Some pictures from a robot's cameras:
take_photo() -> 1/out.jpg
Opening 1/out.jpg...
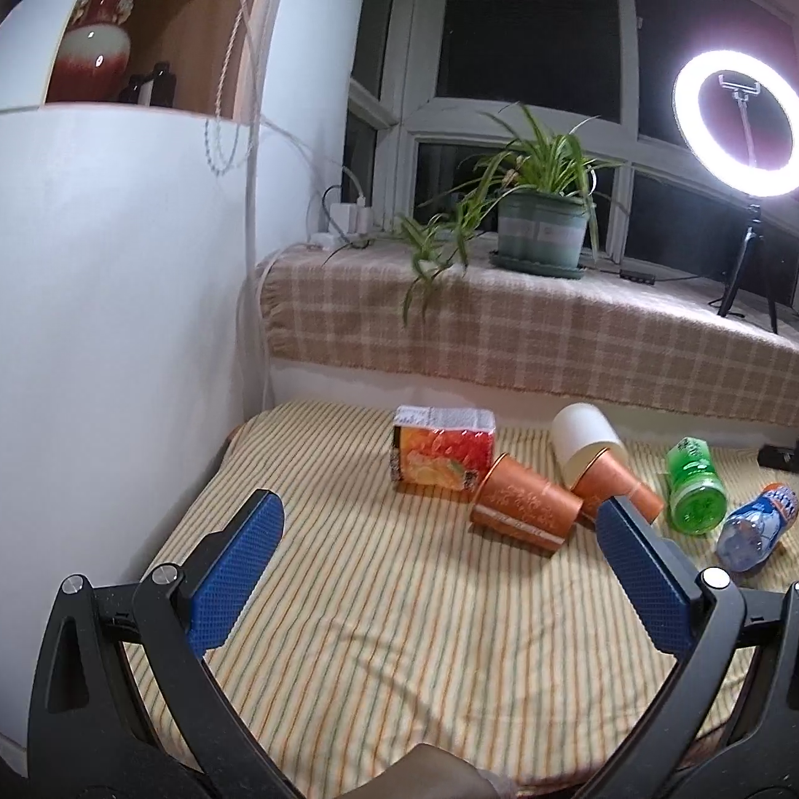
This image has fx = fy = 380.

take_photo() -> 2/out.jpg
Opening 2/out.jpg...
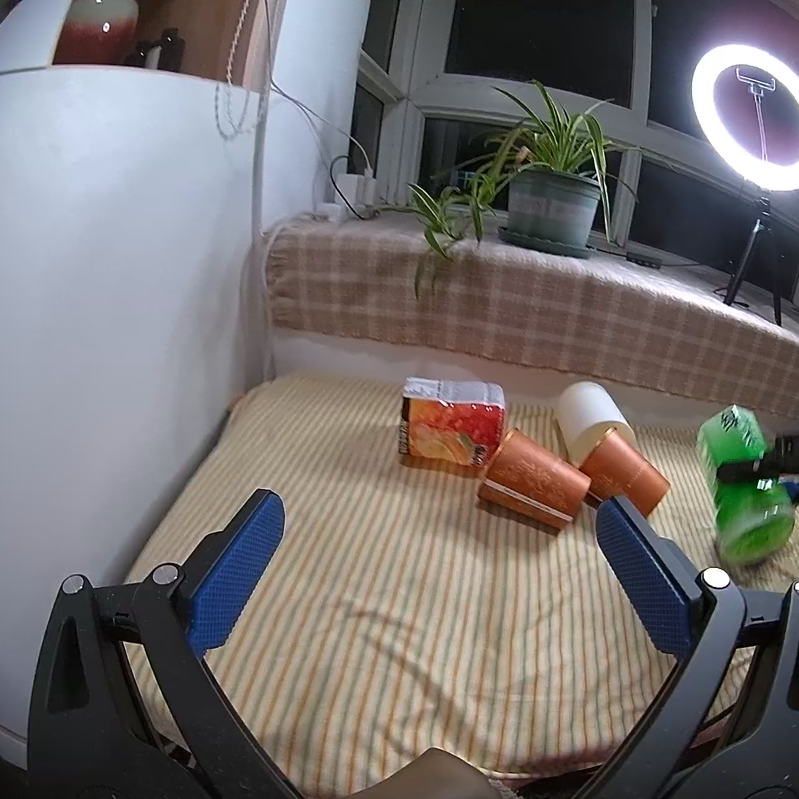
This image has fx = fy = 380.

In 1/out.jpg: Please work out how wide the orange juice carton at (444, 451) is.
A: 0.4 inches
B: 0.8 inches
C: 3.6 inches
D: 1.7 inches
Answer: C
